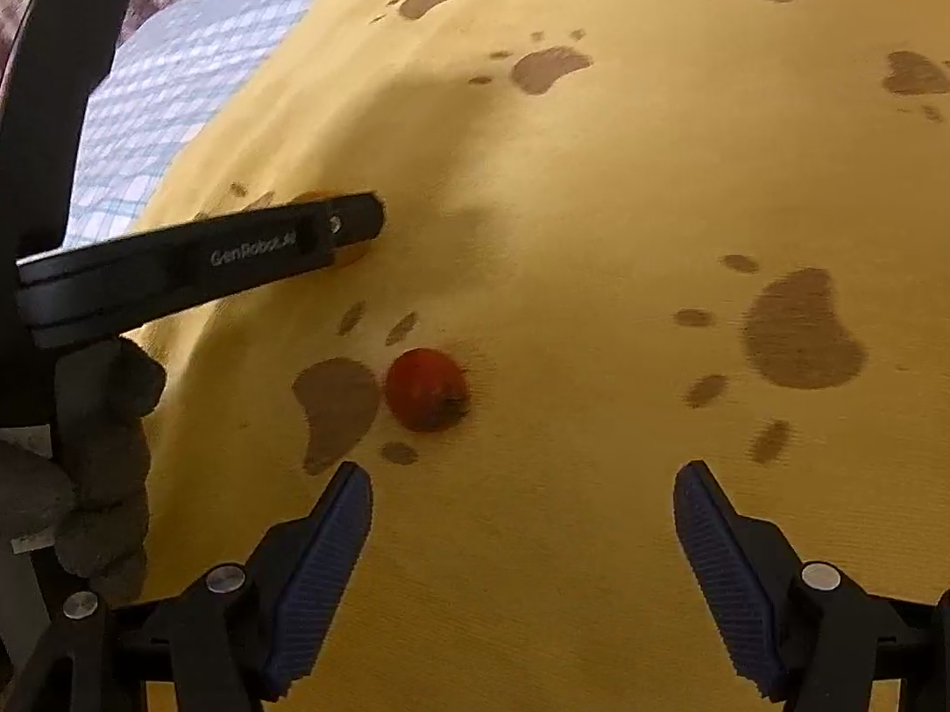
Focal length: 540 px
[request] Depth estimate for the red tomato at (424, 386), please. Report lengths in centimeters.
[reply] about 16.3 centimeters
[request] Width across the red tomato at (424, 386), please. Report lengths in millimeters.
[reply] about 26 millimeters
